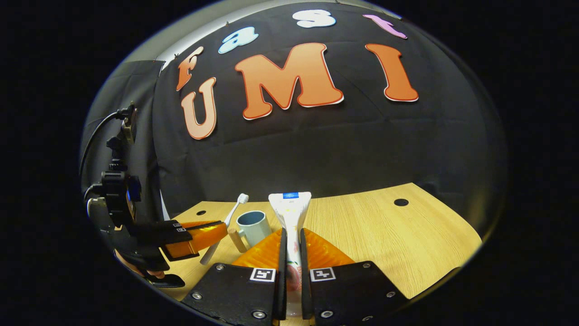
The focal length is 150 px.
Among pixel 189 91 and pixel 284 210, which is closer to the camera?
pixel 284 210

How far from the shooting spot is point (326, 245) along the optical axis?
0.10 meters

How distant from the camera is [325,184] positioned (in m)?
0.49

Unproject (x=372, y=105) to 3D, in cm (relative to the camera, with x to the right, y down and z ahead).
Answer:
(24.6, -21.1, 35.1)

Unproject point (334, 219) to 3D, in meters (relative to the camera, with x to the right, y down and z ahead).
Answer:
(0.116, 0.161, 0.359)

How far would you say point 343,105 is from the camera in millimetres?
375

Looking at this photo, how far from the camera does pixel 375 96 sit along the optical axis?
0.34m

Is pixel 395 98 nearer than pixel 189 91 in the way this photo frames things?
Yes

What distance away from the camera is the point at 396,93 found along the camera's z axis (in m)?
0.31

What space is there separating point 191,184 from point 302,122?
71.6 cm

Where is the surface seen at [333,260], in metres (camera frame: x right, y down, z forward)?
(0.029, 0.073, 0.078)

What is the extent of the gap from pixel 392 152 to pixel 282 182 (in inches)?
15.90

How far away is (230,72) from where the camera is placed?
416 millimetres

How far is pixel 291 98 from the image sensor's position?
0.41m

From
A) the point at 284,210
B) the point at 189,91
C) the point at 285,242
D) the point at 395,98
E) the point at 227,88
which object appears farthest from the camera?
the point at 189,91

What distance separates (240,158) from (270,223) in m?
0.29

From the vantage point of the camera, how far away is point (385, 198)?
1.248 ft

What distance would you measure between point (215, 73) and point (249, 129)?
1.211 feet

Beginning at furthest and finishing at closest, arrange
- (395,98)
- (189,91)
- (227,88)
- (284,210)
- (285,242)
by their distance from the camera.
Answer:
1. (189,91)
2. (227,88)
3. (395,98)
4. (284,210)
5. (285,242)

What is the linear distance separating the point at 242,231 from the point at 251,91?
0.48 meters

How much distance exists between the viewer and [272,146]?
481 millimetres

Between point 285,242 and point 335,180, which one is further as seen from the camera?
point 335,180

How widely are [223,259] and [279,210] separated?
265 millimetres
